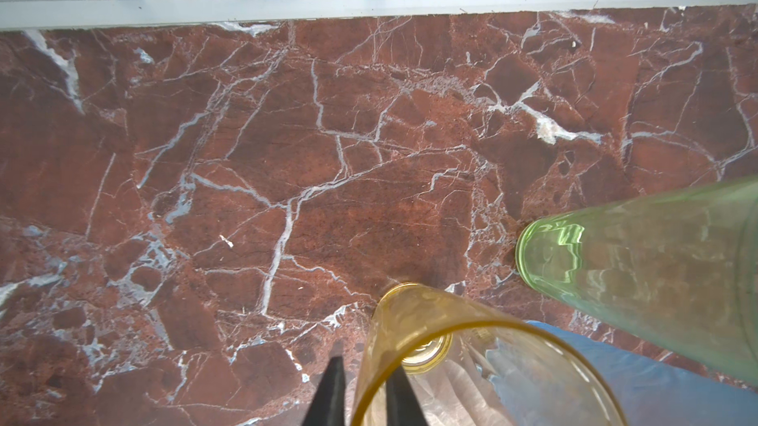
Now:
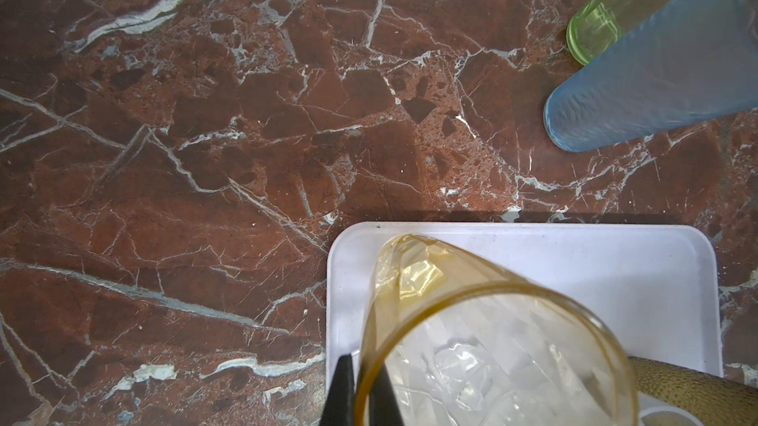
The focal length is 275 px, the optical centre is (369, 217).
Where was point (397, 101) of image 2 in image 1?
[305, 378]
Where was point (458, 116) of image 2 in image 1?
hidden
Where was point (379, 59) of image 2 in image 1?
[279, 328]
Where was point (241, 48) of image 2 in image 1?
[96, 344]
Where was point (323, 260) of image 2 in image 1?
out of view
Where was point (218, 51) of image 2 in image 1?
[65, 352]
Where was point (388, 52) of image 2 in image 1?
[290, 316]
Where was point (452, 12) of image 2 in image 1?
[371, 250]
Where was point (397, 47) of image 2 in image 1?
[301, 308]
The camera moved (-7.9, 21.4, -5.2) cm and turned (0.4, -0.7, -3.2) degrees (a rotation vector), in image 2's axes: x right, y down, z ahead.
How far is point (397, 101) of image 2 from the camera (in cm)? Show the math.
In image 1: (305, 378)
Lens distortion: small, but non-square pixels can throw off triangulation
Depth by eye ≈ 25.8 cm
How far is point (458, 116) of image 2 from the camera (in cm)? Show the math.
In image 1: hidden, so can't triangulate
Depth by eye ≈ 26.4 cm
